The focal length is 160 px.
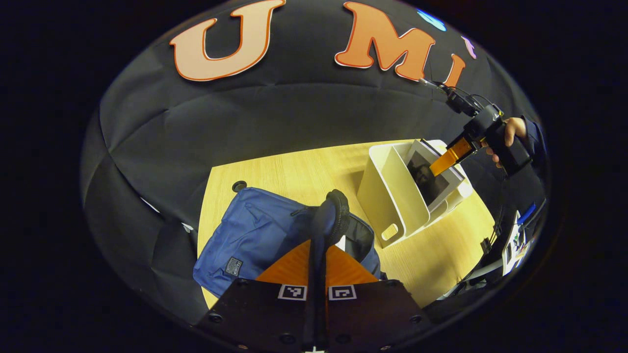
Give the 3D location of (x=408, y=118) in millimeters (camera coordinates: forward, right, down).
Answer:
(555, 422, -311)

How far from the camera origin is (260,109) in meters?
0.407

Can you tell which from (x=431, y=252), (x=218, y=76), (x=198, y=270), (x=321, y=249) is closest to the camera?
(x=321, y=249)

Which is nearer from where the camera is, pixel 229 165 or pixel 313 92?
pixel 313 92

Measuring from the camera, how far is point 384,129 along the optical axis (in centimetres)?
59.8

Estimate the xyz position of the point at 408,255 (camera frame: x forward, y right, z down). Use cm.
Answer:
(34.0, 27.3, 24.4)

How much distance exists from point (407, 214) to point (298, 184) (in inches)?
14.26

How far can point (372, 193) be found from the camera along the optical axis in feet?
1.274

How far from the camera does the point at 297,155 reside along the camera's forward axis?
0.622 metres

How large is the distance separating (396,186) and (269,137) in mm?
451

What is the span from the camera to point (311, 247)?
12.7 centimetres

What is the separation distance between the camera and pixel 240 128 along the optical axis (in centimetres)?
44.9

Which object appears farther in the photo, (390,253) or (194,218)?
(194,218)

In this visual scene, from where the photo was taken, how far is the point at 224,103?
0.350 metres

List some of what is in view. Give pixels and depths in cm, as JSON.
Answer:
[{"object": "book", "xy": [432, 176], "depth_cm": 30.0}, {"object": "white bookshelf", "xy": [387, 196], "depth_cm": 31.7}, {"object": "blue schoolbag", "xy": [250, 231], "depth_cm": 32.5}, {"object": "wooden table", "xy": [295, 171], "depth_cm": 56.5}]

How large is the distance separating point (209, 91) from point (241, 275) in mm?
526

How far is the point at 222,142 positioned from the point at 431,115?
3.109 ft

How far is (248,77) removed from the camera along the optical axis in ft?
0.995
